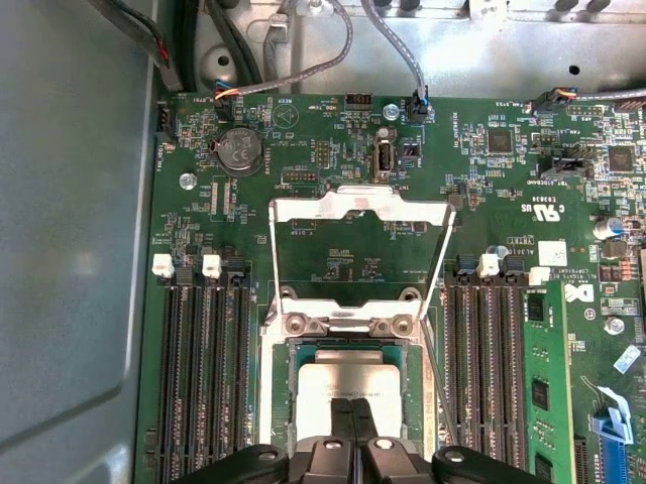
Which is nearest the camera out of the spot at [504, 49] and the spot at [121, 51]?
Looks like the spot at [121, 51].
Could you estimate how far the spot at [516, 422] is from the camera?
The depth is 6.7 in.
Tell me how far into the scene the spot at [392, 111] sits, measured from the camera.
Close to 7.5 in.
